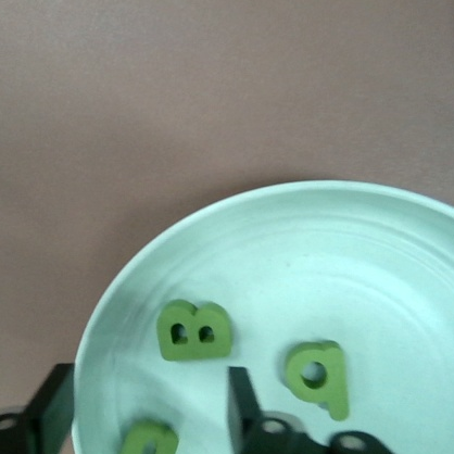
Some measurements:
For reaching the green plate at (382, 272), does the small green letter at (327, 389) go up or down in the picture? up
What lateral direction in this image must the green plate at (382, 272) travel to become aligned with the gripper? left
If the small green letter at (327, 389) were moved to the right, would it end up farther from the gripper? Yes
